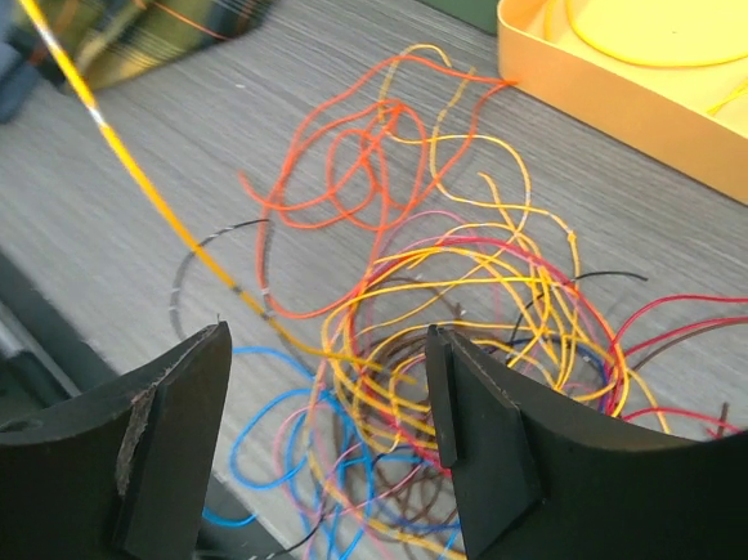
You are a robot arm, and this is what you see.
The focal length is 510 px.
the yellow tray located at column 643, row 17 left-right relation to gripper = Right
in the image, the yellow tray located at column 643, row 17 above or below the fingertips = Above
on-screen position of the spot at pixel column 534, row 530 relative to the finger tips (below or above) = Below
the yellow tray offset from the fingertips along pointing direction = 24.6 cm
